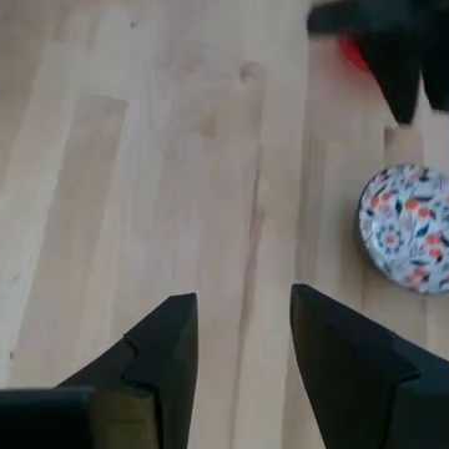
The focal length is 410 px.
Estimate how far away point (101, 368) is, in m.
0.06
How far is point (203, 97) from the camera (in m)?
0.42
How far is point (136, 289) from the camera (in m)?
0.36
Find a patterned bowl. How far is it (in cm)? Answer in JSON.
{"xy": [417, 222], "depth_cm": 40.3}
